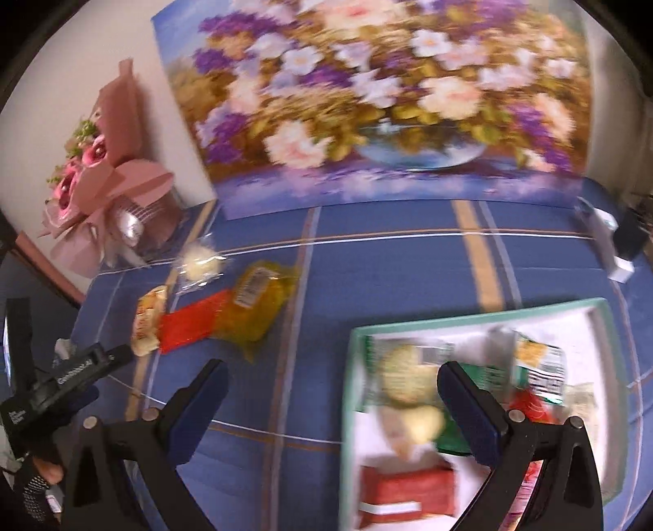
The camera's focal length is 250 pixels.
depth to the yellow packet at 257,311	0.236m
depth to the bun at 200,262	0.293m
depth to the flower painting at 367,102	0.231m
